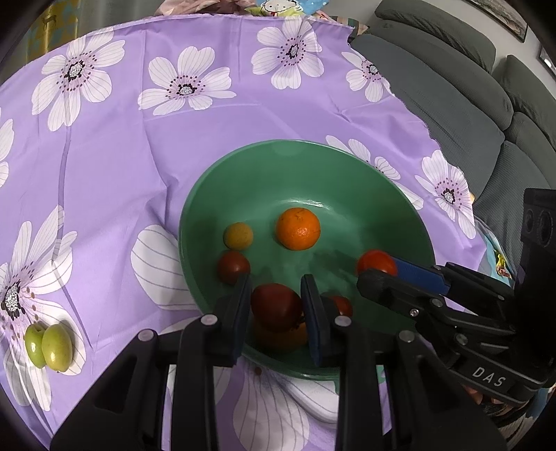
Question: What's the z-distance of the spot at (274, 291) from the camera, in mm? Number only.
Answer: 114

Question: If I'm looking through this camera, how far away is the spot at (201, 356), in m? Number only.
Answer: 0.056

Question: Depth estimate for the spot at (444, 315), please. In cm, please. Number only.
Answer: 7.6

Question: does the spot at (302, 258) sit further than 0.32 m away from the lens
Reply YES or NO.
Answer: NO.

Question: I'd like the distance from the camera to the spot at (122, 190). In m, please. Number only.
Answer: 0.198

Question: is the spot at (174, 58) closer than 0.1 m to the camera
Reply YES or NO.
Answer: NO.

